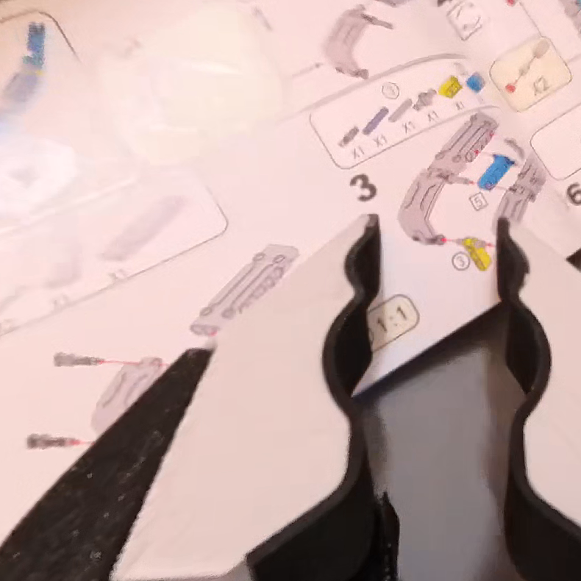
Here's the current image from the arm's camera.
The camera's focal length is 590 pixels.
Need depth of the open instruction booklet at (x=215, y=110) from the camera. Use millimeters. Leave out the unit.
160
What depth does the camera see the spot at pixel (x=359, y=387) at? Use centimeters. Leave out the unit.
14.8
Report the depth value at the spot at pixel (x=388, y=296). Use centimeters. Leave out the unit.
15.0
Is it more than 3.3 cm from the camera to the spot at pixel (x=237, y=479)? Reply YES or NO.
YES
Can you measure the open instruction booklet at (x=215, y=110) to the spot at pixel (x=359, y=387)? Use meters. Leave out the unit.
0.079
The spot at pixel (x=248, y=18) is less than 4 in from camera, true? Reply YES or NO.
NO
